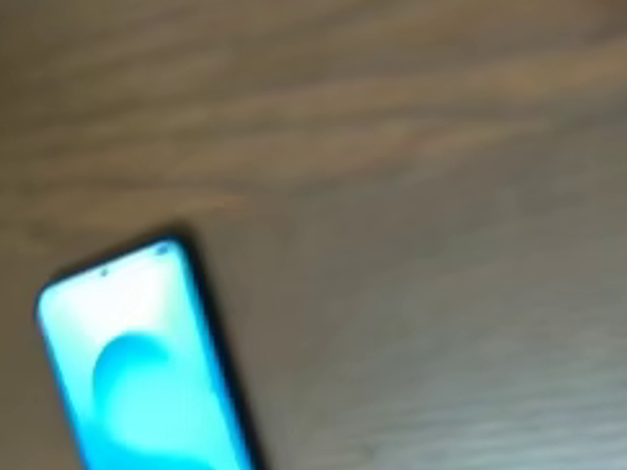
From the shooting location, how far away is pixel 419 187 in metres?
0.275

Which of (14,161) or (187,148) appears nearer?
(187,148)

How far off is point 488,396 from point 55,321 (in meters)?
0.170

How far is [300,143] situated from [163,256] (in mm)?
65

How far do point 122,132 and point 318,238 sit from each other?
3.53 inches

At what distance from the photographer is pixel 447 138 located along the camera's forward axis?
0.270 m

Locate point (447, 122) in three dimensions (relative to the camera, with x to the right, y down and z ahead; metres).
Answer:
(0.044, -0.036, 0.270)

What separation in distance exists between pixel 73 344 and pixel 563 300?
0.186 meters

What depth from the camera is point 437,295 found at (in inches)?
10.77

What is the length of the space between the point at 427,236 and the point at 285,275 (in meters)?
0.054

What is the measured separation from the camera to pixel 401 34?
0.276 m

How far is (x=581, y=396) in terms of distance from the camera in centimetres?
25.5

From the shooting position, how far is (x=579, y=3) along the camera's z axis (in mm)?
252

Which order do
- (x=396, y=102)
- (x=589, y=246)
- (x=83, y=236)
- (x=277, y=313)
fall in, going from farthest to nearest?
(x=83, y=236) → (x=277, y=313) → (x=396, y=102) → (x=589, y=246)

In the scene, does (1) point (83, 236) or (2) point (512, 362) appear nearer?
(2) point (512, 362)

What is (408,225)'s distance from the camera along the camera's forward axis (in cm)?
27.7

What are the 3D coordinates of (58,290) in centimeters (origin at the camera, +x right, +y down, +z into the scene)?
(-9.8, 2.2, 32.9)

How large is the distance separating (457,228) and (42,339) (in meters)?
0.178

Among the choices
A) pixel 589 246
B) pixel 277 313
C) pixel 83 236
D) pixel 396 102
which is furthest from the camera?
pixel 83 236

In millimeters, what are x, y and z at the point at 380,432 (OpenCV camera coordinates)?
(23, 68, 283)

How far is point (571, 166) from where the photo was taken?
10.02 inches

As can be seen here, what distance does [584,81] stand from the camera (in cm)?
25.2

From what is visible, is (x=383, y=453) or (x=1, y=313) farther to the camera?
(x=1, y=313)
